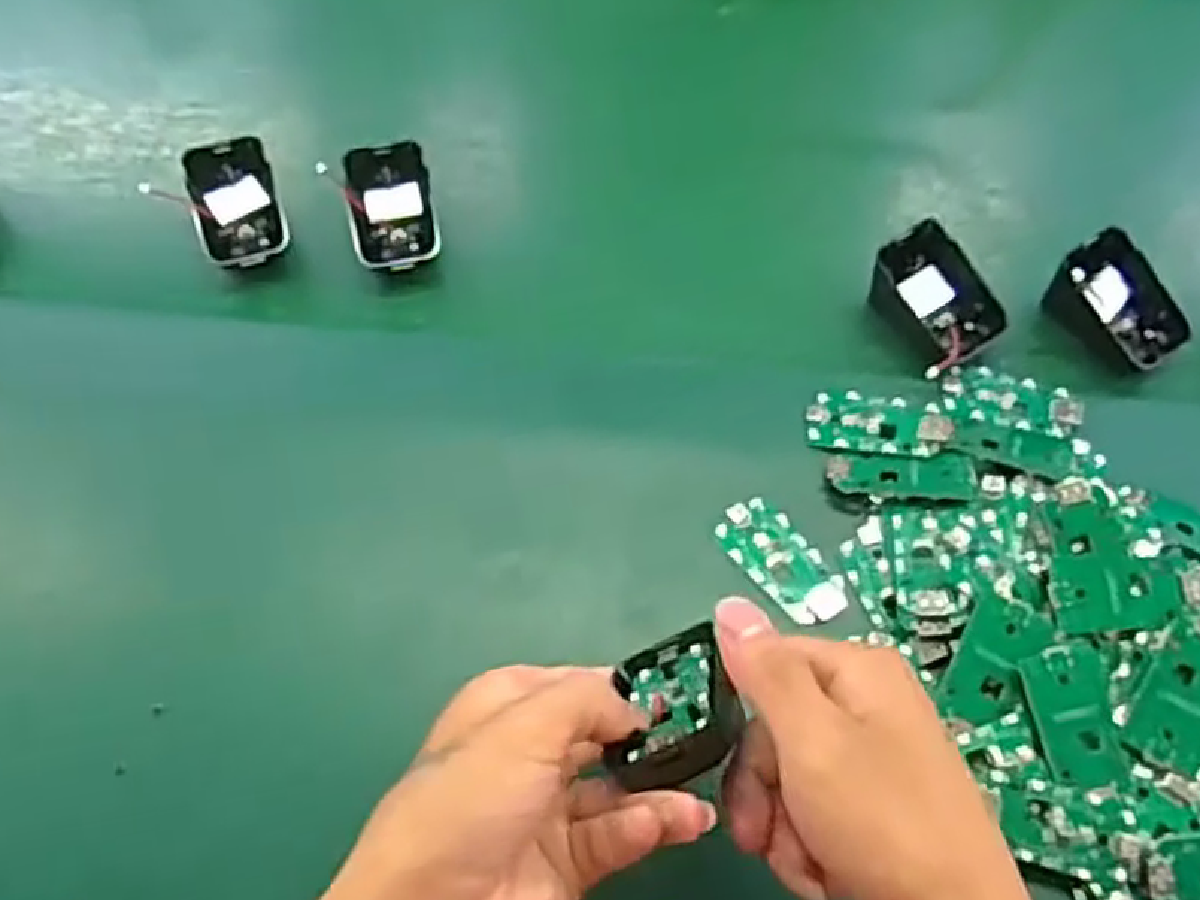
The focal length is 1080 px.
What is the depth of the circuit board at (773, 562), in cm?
47.7
